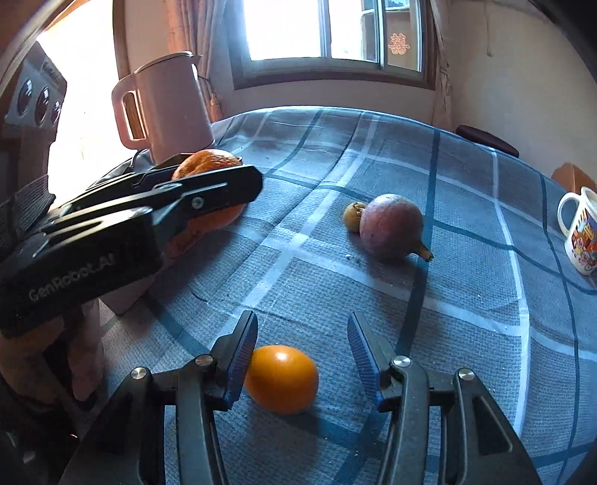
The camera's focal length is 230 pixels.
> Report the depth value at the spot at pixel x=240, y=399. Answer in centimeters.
10.8 centimetres
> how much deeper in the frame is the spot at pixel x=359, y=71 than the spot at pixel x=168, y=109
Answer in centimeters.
80.6 centimetres
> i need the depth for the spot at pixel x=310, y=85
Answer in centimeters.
104.5 centimetres
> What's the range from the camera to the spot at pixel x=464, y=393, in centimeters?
5.1 centimetres
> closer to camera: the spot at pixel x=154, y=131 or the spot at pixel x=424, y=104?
the spot at pixel x=154, y=131
